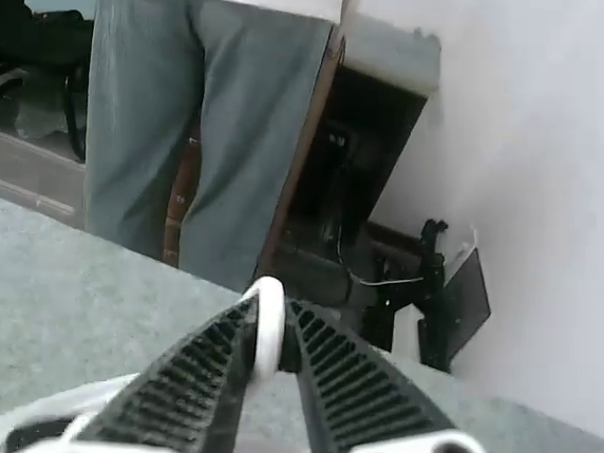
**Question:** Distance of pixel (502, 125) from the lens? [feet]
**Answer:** 5.1

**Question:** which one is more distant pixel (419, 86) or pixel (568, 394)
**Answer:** pixel (419, 86)

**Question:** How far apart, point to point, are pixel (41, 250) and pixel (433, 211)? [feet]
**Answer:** 5.1

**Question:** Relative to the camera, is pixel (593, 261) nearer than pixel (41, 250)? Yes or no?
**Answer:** No.

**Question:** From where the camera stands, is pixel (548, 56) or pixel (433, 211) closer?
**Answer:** pixel (548, 56)

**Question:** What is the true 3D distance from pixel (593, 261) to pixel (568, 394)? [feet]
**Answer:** 0.8

